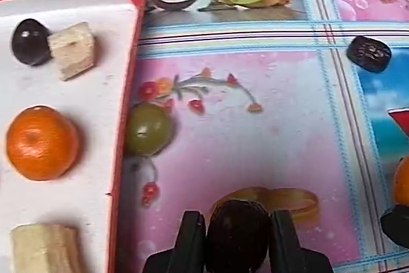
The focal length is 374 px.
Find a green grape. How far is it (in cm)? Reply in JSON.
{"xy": [148, 128], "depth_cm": 17.8}
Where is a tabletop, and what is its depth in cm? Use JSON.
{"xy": [314, 67], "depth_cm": 22.0}
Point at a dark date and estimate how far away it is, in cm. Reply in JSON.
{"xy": [237, 242], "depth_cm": 11.5}
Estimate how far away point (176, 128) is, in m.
0.20
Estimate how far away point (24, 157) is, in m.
0.15
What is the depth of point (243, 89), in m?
0.21
